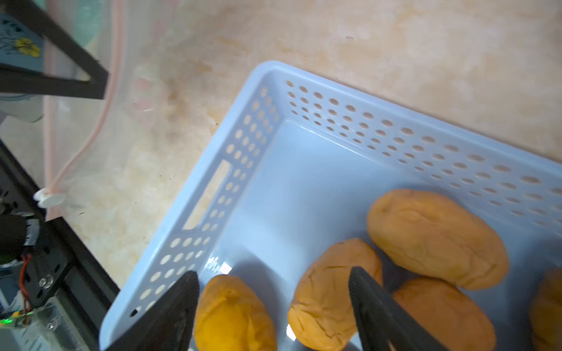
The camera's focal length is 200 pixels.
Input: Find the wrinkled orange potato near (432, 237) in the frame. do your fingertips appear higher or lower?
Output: Lower
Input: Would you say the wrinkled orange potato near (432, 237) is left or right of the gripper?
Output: Right
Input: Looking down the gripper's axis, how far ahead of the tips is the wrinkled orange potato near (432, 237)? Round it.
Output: 4 cm
